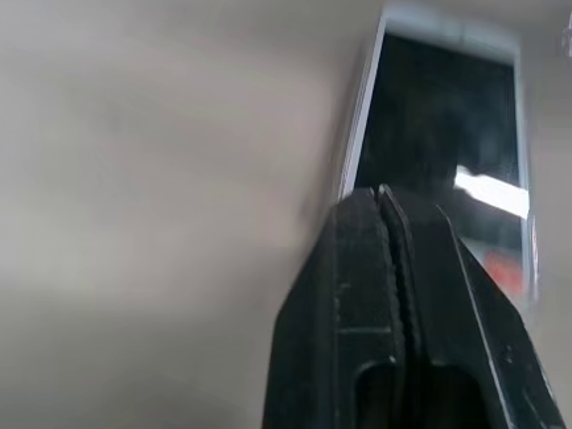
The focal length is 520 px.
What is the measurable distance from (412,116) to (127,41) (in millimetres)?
100

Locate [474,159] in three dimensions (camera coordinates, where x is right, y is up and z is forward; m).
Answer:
(0.061, 0.018, 0.162)

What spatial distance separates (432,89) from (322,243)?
126 millimetres

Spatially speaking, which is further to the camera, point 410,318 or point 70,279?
point 70,279

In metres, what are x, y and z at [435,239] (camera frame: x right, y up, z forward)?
(0.021, -0.003, 0.071)

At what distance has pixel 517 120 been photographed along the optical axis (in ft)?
0.579

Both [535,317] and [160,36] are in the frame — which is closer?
[535,317]

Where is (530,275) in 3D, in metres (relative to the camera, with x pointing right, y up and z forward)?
(0.068, -0.017, 0.141)

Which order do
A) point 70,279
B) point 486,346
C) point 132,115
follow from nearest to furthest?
1. point 486,346
2. point 70,279
3. point 132,115

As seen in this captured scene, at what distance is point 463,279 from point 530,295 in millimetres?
84

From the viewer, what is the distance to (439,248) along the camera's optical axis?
2.72 inches

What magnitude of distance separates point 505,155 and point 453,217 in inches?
1.42

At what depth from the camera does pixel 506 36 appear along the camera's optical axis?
213 mm

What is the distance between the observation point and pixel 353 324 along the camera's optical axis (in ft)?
0.200

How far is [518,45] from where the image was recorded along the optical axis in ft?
0.684

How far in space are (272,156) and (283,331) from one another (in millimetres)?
103

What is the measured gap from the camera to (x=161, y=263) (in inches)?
5.24

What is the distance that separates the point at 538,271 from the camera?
142 millimetres

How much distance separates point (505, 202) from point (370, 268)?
4.08 inches

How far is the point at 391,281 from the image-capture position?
0.216ft

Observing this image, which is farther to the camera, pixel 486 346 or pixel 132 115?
pixel 132 115

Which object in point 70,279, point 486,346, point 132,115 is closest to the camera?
point 486,346

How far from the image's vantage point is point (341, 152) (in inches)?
6.51
